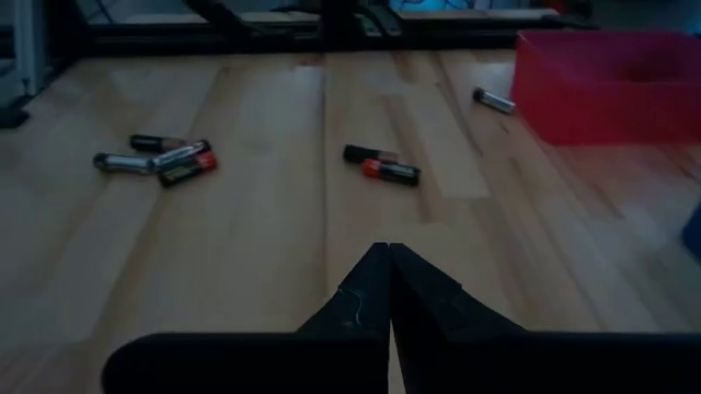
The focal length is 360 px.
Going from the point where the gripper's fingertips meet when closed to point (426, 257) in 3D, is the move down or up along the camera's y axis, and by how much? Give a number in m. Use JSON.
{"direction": "down", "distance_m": 0.022}

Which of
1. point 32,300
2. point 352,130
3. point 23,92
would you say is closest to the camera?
point 32,300

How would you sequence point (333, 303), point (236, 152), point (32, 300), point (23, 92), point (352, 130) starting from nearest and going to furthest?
point (333, 303) → point (32, 300) → point (236, 152) → point (352, 130) → point (23, 92)

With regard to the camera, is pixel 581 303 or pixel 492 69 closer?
pixel 581 303

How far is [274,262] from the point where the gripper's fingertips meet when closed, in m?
0.148

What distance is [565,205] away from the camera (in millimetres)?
282

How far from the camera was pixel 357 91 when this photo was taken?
418 millimetres

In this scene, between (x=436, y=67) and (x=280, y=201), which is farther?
(x=436, y=67)

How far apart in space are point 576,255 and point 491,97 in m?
0.208

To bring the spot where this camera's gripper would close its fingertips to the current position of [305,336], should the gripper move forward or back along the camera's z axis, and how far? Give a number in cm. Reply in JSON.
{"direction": "back", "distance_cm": 7.4}

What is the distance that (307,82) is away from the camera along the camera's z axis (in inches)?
17.15

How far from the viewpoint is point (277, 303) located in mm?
218

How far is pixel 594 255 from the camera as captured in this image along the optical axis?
0.246 metres

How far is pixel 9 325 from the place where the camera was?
20.6 centimetres

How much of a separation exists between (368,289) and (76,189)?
322mm

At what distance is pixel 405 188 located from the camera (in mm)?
295

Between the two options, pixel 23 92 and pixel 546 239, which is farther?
pixel 23 92

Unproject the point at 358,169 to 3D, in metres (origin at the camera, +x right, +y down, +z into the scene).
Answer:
(0.004, -0.026, 0.313)

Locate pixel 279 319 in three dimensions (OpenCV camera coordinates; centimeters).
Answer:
(-4.4, 7.2, 21.1)

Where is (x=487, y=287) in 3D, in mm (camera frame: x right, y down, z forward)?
(86, 57, 227)

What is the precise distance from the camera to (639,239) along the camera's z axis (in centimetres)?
25.7

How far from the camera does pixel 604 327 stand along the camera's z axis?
207 millimetres

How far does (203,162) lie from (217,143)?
4.4 cm

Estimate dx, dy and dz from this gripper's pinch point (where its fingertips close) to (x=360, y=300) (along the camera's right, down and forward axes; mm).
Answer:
(-9, 1, -40)

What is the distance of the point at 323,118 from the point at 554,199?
230mm

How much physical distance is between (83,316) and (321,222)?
0.158 meters

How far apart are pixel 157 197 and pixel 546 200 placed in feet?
1.032
